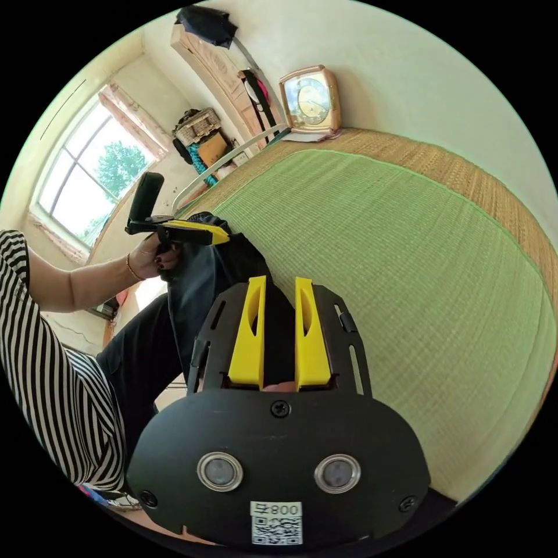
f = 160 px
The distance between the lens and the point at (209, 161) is 73 inches.
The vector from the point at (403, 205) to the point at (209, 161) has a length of 101 inches.
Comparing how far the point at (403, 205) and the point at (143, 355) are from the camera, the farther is the point at (143, 355).
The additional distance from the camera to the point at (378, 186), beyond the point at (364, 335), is 4 inches.
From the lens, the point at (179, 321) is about 15 inches away.
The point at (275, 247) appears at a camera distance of 15 inches.
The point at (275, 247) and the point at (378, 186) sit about 13 inches from each other.
